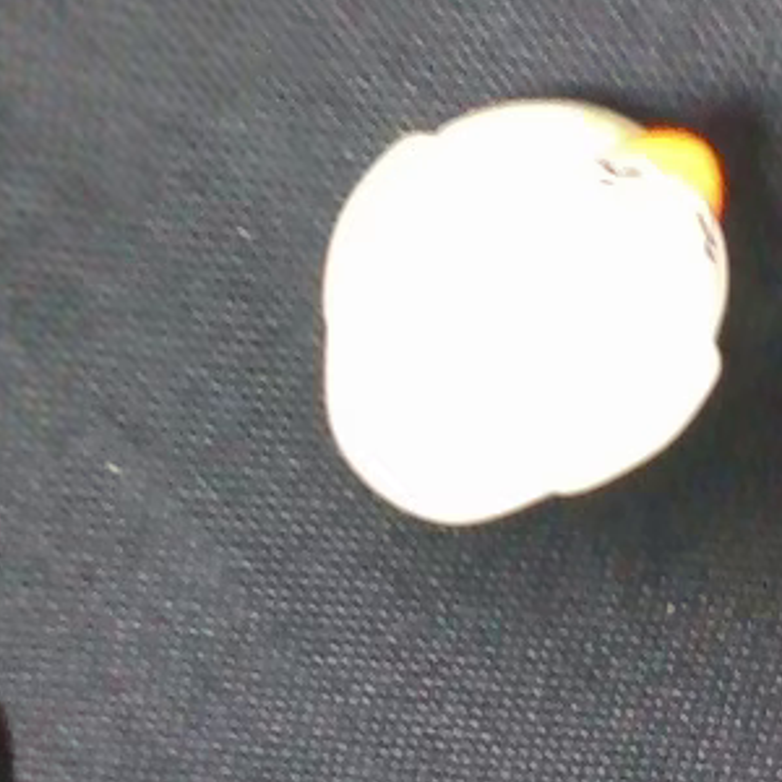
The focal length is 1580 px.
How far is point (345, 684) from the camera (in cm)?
21.1
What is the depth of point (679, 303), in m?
0.156
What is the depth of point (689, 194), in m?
0.160
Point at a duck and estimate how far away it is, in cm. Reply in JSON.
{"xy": [522, 306], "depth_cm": 15.9}
